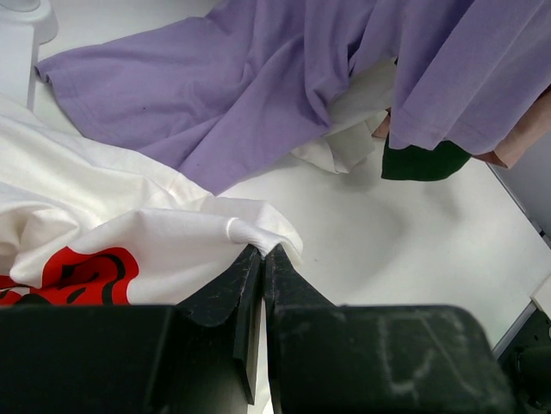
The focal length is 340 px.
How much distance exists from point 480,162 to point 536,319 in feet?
0.854

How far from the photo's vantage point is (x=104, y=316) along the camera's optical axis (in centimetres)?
3.4

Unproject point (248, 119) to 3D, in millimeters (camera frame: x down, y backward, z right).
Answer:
(-95, -348, -30)

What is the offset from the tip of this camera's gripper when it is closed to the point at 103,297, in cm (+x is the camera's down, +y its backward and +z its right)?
(3.0, -3.1, -8.8)

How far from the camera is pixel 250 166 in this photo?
35.6 cm

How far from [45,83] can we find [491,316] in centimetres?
56.5

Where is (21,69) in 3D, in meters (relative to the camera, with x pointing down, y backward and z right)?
(-0.126, -0.296, -0.227)

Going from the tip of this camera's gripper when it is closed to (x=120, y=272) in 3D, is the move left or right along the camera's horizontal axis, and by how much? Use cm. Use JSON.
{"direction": "left", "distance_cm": 8.2}

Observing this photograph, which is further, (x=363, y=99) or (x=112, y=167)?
(x=363, y=99)

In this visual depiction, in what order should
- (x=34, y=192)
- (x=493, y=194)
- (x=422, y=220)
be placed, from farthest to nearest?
(x=493, y=194), (x=422, y=220), (x=34, y=192)

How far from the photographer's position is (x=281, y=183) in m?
0.381

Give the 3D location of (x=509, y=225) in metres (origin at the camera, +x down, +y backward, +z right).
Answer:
(0.021, -0.525, 0.364)

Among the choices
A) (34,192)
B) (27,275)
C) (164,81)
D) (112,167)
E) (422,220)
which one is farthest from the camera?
(422,220)

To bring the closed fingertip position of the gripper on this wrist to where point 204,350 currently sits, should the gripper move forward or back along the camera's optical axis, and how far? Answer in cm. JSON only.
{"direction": "back", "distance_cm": 10.1}

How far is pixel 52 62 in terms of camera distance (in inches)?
12.71

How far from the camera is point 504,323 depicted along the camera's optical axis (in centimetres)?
42.7

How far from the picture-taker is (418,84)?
0.828 feet

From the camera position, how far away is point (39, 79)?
0.317m

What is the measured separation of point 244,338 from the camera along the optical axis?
0.082 metres

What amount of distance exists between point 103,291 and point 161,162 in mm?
153

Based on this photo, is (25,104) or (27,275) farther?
(25,104)

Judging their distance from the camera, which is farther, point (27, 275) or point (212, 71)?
point (212, 71)

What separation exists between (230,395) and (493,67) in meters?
0.250

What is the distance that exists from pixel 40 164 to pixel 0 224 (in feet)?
0.243

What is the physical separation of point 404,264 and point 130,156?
1.049ft

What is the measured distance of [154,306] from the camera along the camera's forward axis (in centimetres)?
3.7

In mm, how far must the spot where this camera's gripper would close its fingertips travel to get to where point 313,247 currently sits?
218
